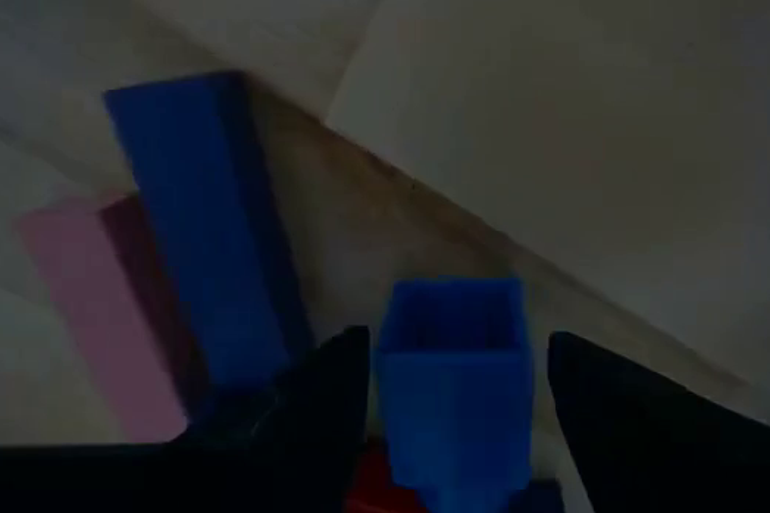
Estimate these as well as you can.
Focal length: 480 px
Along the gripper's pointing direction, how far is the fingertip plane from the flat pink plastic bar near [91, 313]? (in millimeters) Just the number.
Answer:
12
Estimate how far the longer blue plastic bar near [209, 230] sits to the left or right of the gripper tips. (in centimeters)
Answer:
left: 6
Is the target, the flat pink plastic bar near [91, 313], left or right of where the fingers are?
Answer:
left
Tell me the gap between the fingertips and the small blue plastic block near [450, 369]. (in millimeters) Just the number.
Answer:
11
